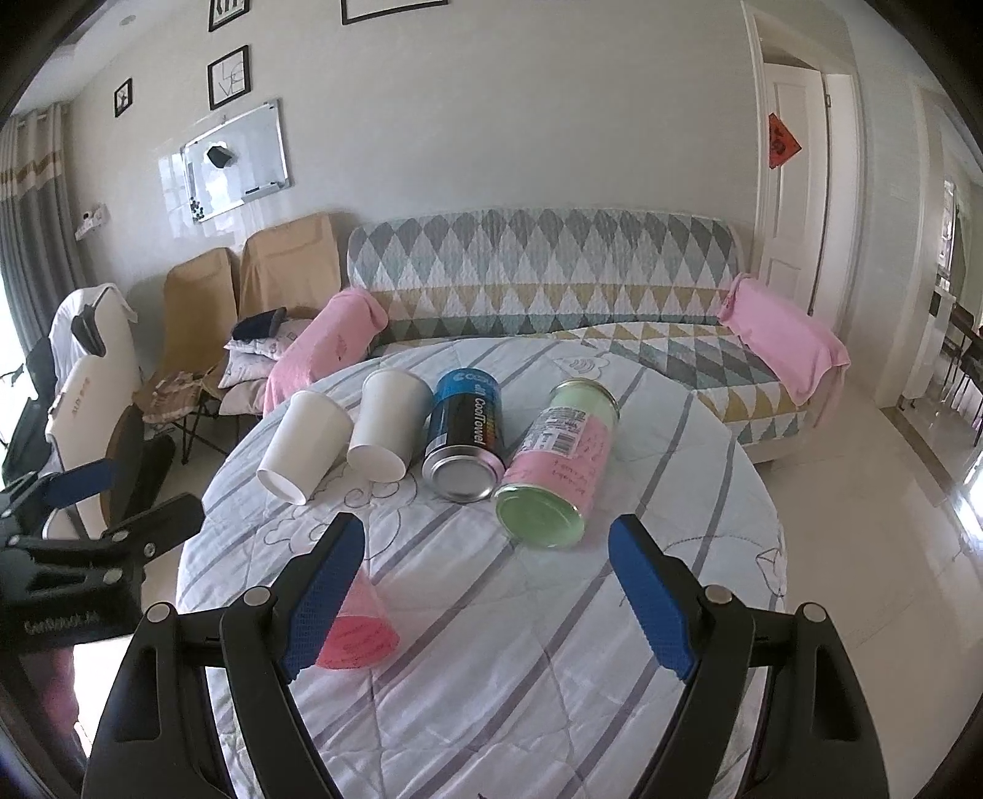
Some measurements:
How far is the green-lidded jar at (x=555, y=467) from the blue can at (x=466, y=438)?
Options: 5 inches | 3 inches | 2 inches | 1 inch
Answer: 3 inches
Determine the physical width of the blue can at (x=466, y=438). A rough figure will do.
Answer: 2 inches.
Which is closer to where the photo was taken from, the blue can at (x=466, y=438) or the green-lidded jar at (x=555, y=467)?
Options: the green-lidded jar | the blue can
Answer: the green-lidded jar
